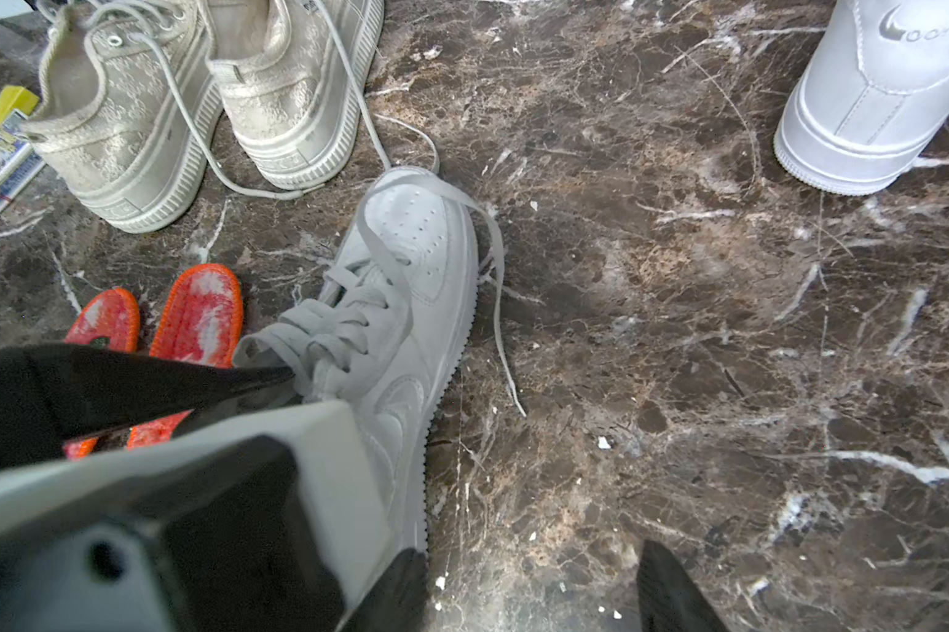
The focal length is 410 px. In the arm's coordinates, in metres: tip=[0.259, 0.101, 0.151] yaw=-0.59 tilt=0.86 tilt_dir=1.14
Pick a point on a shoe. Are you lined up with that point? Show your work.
Shoe: at (402, 283)
Where the gripper would land if lowered vertically: (575, 532)
Gap right in the image ≈ -0.080 m
Gap up in the image ≈ 0.112 m
Image right, in the arm's axes = (cos(yaw), sin(yaw)) = (cos(-0.59), sin(-0.59)) = (0.831, -0.556)
Image up, in the arm's axes = (-sin(yaw), cos(yaw)) = (0.556, 0.831)
Move = gap right × image right + gap up × image up = -0.080 × (0.831, -0.556) + 0.112 × (0.556, 0.831) = (-0.004, 0.138) m
Target = tip + move = (0.259, 0.101) + (-0.004, 0.138) = (0.255, 0.239) m
Length of the move = √((-0.004)² + 0.138²) = 0.138 m
Lined up (within 0.02 m)? 0.138 ≥ 0.02, so no
